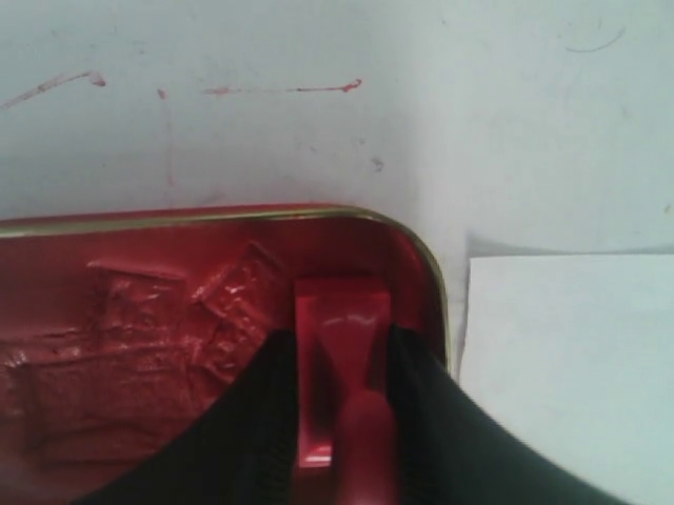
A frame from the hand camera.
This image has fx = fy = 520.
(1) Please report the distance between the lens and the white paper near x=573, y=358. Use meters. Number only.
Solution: 0.157
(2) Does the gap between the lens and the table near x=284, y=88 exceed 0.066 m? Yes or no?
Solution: Yes
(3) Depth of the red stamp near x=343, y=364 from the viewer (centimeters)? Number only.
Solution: 10.9
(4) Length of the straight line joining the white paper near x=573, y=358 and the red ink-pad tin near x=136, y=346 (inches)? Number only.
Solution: 4.9
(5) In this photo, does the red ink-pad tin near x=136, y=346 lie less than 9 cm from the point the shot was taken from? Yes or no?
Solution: No
